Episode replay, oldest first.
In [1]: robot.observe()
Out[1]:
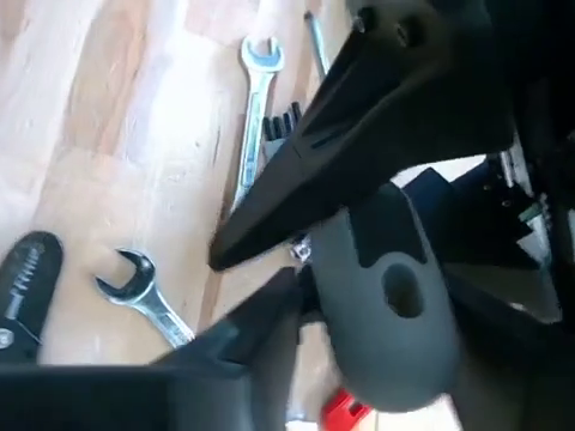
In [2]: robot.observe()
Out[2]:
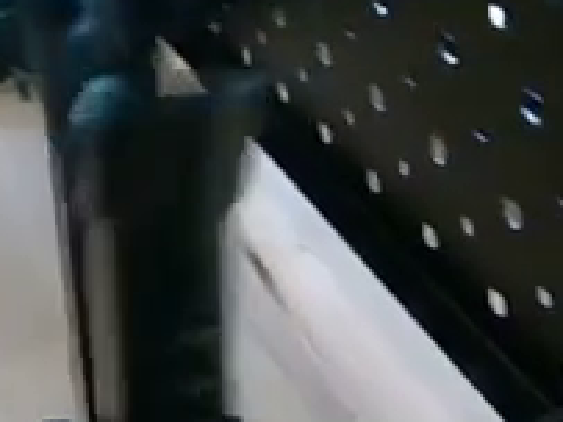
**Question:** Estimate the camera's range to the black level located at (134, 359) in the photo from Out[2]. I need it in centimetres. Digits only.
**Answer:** 7.4

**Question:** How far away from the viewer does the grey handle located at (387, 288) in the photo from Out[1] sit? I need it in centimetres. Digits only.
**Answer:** 8.7

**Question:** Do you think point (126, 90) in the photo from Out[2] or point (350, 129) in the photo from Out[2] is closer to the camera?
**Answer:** point (126, 90) in the photo from Out[2]

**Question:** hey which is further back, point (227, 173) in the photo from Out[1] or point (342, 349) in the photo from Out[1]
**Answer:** point (227, 173) in the photo from Out[1]

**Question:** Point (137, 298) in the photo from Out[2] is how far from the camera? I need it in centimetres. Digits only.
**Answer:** 7.2

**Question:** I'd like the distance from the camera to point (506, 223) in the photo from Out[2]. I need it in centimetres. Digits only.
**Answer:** 19.9

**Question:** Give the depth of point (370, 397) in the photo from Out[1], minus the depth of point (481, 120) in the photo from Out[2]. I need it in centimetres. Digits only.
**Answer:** -11.6

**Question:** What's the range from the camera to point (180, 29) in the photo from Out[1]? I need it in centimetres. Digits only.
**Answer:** 24.5

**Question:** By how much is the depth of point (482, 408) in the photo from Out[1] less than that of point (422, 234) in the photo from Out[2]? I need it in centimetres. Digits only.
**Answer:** 16.2

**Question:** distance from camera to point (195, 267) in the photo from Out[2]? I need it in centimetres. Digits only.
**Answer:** 7.2

